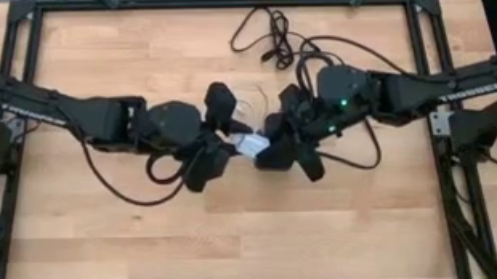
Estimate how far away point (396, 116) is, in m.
0.785
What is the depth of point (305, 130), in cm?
84.0
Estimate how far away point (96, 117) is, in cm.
73.7
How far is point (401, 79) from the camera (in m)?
0.796
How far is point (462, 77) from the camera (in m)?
0.740
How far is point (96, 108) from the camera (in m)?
0.742
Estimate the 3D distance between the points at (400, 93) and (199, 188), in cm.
35.7
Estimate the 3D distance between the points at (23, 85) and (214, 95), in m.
0.283
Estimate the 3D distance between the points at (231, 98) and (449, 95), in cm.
32.3
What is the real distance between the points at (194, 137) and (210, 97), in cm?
7.0
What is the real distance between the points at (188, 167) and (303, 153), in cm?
20.2
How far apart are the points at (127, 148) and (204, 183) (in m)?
0.175
